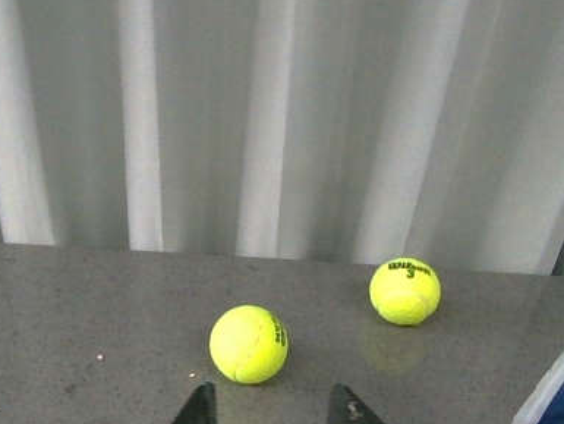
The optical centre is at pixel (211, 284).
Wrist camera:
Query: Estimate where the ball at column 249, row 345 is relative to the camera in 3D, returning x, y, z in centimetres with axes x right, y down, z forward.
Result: (3.1, 5.0, 47.6)
